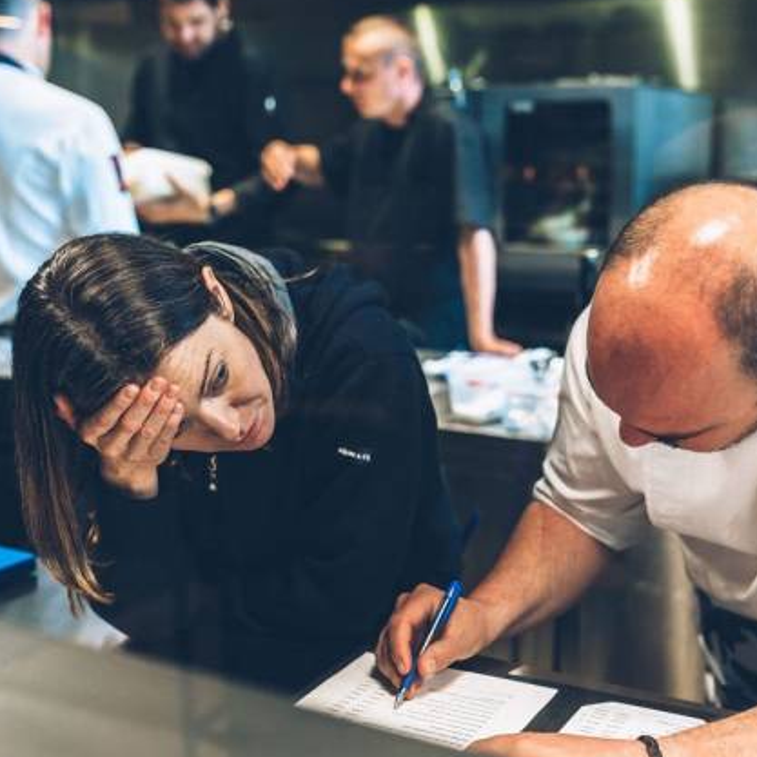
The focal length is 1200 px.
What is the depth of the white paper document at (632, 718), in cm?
98.1
